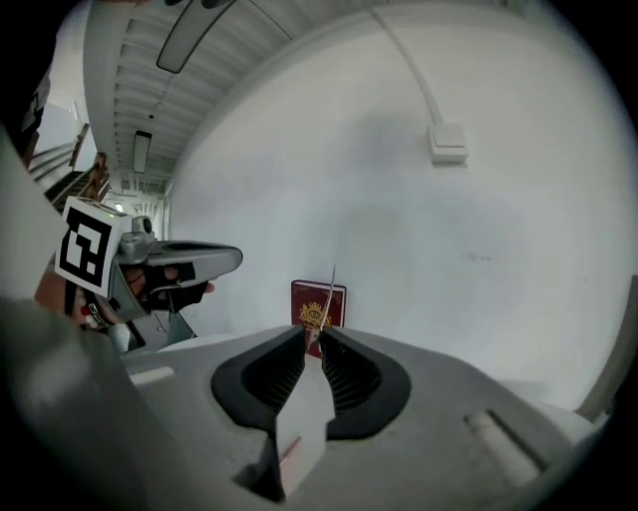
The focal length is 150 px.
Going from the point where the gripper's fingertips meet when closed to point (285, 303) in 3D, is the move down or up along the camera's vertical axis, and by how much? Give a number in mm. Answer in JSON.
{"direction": "down", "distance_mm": 134}

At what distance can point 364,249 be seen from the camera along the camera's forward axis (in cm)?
37.6

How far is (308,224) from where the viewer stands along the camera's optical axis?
458mm

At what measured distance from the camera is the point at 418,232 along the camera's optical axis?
307mm

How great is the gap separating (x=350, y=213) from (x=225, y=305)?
0.833 m

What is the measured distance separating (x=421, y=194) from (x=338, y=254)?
25.9 cm

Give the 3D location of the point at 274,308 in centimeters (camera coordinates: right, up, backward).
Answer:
(-16.2, -22.1, -55.5)

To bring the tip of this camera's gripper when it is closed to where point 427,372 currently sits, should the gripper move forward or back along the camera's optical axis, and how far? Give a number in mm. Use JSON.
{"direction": "back", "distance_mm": 65}

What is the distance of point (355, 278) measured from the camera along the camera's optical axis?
0.393 m

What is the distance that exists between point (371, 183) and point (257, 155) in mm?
519

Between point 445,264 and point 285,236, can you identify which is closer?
point 445,264

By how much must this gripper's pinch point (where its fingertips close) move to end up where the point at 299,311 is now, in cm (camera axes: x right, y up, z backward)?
(-4.1, -11.9, -30.8)

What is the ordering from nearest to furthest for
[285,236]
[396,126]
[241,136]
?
[396,126], [285,236], [241,136]

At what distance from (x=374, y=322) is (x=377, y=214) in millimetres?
287

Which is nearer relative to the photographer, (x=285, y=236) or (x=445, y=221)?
(x=445, y=221)

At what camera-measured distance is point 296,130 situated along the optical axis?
1.512 feet

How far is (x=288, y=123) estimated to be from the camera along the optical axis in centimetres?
47.9

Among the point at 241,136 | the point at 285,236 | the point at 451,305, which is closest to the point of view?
the point at 451,305

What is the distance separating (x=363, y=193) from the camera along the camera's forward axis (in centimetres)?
36.7

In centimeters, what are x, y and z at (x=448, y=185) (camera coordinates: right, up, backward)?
(30.1, 15.3, -26.0)

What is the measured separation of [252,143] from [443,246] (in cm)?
83.4

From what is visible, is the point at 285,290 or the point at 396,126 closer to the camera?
the point at 396,126

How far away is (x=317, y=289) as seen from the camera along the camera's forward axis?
382 millimetres

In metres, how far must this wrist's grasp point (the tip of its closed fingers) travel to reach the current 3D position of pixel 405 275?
0.312

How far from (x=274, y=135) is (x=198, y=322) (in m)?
1.579

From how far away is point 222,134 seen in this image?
76.5 cm

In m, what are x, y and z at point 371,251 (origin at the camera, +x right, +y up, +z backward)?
(0.140, 0.003, -0.367)
